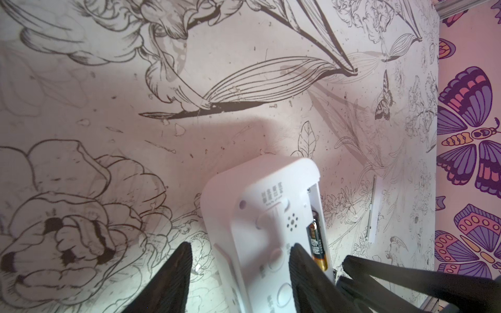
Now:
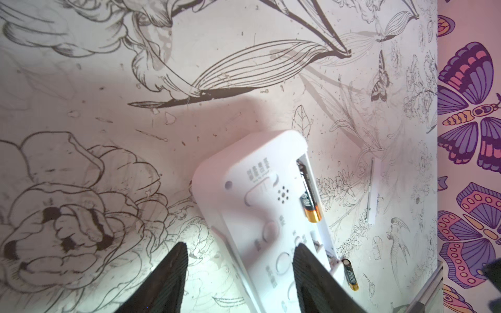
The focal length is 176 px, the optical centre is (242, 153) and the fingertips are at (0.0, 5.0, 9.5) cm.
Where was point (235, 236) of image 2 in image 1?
[241, 258]
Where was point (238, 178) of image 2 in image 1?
[252, 199]
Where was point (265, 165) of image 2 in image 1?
[279, 189]
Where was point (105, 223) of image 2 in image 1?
[108, 235]
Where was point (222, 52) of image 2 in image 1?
[234, 66]
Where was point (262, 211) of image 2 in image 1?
[270, 236]
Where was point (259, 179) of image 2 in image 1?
[272, 203]
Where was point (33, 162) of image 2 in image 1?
[39, 171]
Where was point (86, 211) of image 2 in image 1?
[89, 222]
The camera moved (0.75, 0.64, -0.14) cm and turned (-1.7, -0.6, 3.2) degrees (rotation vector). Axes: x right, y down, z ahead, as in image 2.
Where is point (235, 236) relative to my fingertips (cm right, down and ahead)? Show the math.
In image 1: (241, 258)
Lens distortion: small
Without the rotation = (241, 258) rotated by (1.7, 0.6, -3.2) degrees = (248, 251)
Parallax in y = 251 − 236 = 15 px
Pixels from centre = 251 − 153 = 98 px
Depth = (focal length × move down − pixels from centre × move ahead) ÷ parallax = (176 × 0.64 − 98 × (-0.14)) ÷ 15 = (112.64 − (-13.72)) ÷ 15 = 126.36 ÷ 15 = 8.4 cm
Right of the camera ≈ -0.3 cm
Down from the camera ≈ 3.7 cm
From the fingertips = (right, down, depth) − fingertips = (-0.3, 3.7, 8.4) − (0.0, 5.0, 9.5) = (-0.3, -1.3, -1.1) cm
Between the fingers? maybe
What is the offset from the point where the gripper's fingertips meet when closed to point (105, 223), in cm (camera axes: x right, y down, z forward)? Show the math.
In image 1: (108, 235)
Lens distortion: small
Without the rotation = (108, 235) rotated by (1.7, 0.6, -3.2) degrees = (117, 235)
Parallax in x = 117 − 105 = 12 px
Pixels from centre = 117 − 242 = -125 px
Depth = (focal length × move right − pixels from centre × move ahead) ÷ parallax = (176 × 0.75 − (-125) × (-0.14)) ÷ 12 = (132 − 17.5) ÷ 12 = 114.5 ÷ 12 = 9.5 cm
Right of the camera ≈ -7.4 cm
Down from the camera ≈ 3.5 cm
From the fingertips = (right, down, depth) − fingertips = (-7.4, 3.5, 9.5) − (0.0, 5.0, 9.5) = (-7.4, -1.5, 0.0) cm
Between the fingers? no
